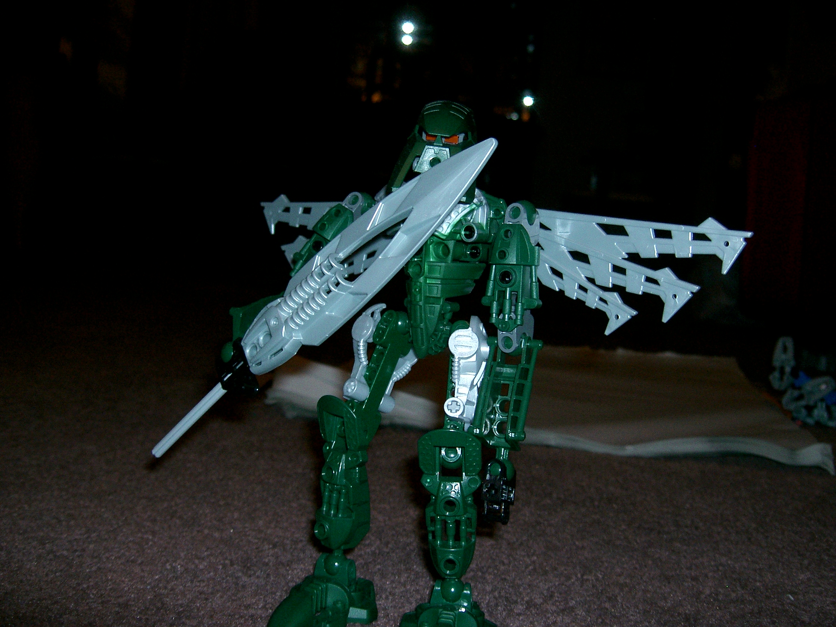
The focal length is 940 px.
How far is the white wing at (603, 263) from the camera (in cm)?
38.8
